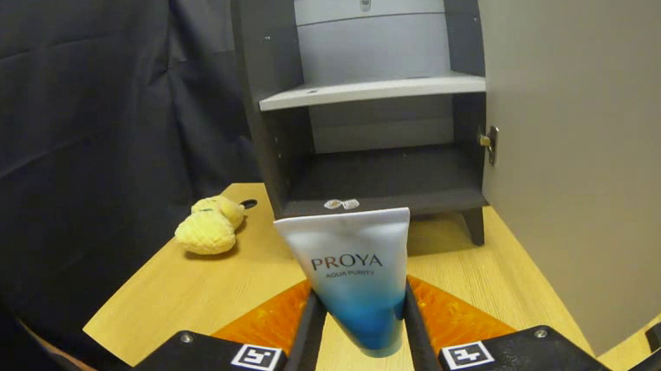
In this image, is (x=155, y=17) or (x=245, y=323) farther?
(x=155, y=17)

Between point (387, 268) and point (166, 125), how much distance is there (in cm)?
104.7

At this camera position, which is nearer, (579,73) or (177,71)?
(579,73)

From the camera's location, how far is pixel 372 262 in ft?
0.35

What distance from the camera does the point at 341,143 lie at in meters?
0.64

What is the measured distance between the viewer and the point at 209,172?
3.221 ft

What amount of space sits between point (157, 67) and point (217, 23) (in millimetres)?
290

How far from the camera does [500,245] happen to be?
44.2 cm

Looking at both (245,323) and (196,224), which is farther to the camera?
(196,224)

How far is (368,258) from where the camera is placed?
4.24 inches

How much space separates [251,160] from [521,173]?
0.87m

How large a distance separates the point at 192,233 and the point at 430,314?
537 millimetres

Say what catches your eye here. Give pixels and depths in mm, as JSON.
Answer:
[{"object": "wooden table", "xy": [196, 293], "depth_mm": 450}, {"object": "white-and-blue tube", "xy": [353, 276], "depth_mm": 111}, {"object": "dark cabinet", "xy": [360, 51], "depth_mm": 554}, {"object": "yellow plush toy", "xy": [210, 226], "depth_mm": 541}, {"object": "pale shelf", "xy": [373, 91], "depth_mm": 332}]

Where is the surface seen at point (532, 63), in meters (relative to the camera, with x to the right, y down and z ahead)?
(0.208, -0.143, 0.214)

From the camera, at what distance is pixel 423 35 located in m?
0.51

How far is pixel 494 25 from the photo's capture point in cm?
26.1

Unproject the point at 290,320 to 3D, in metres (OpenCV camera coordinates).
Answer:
(-0.018, 0.065, 0.106)

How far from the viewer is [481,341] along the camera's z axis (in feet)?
0.23
